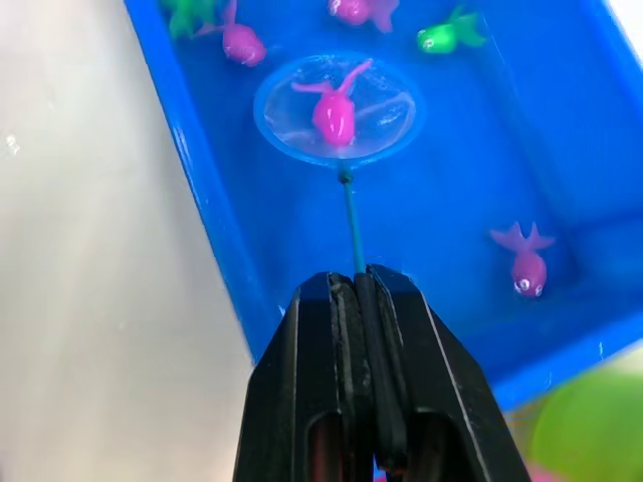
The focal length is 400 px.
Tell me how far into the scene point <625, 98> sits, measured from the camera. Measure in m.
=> 0.183 m
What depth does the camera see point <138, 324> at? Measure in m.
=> 0.184 m
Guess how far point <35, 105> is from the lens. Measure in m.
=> 0.203 m
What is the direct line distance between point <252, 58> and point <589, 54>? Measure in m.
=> 0.167 m
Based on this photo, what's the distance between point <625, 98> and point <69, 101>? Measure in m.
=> 0.275 m
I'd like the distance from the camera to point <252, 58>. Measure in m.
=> 0.203 m
